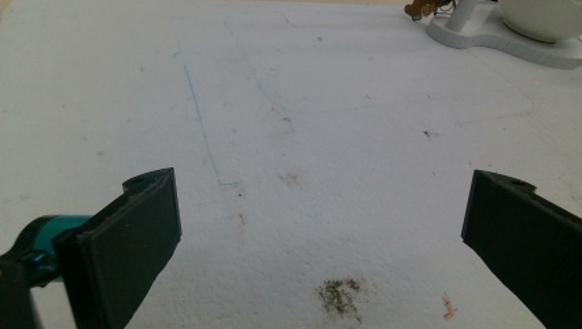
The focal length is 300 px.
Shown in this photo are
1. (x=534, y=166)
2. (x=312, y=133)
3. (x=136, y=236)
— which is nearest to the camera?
(x=136, y=236)

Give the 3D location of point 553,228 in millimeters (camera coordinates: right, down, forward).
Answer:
(59, 14, 66)

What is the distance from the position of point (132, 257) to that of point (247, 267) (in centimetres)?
9.0

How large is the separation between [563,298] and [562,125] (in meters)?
0.313

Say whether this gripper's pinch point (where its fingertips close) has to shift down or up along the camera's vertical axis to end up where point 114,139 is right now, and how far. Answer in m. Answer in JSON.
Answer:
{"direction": "up", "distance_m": 0.023}

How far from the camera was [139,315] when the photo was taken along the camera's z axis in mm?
126

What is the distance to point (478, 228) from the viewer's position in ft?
0.295

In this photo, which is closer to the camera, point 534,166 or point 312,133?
point 312,133

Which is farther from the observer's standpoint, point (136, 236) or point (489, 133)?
point (489, 133)

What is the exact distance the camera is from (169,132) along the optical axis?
0.649 feet

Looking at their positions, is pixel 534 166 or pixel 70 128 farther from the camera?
pixel 534 166

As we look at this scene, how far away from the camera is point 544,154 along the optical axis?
10.02 inches

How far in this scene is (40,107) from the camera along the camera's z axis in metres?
0.193

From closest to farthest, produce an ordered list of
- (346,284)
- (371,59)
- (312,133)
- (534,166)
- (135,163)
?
1. (346,284)
2. (135,163)
3. (312,133)
4. (534,166)
5. (371,59)

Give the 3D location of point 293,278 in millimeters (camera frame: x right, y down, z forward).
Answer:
(1, 57, 148)

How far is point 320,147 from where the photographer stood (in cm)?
21.2

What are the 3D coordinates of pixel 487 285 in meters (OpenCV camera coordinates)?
(0.109, 0.067, 0.164)

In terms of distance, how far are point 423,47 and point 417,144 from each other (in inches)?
7.27

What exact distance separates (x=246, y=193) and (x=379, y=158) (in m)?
0.101

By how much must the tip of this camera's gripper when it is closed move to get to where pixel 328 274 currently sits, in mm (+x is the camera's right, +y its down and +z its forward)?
(10, 49, 39)

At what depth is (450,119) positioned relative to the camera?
264mm

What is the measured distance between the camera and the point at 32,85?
20.4 centimetres

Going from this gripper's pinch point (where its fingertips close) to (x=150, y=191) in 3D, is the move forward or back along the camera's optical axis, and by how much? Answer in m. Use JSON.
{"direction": "back", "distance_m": 0.040}

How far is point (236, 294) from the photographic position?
0.139 meters

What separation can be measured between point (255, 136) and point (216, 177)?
0.045 m

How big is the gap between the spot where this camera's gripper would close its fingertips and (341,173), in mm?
89

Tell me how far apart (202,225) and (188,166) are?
0.138 ft
